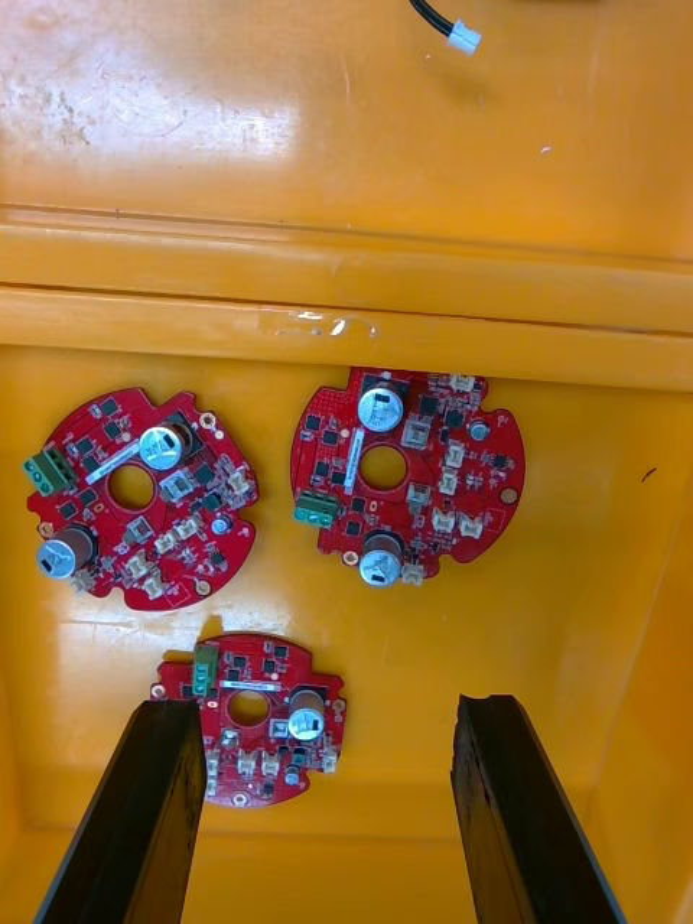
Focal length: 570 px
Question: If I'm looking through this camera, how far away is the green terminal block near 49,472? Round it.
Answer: 22 centimetres

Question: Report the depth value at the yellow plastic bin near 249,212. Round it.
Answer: 20 centimetres

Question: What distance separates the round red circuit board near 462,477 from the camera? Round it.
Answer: 22 centimetres

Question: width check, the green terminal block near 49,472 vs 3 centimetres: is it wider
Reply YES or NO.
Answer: NO

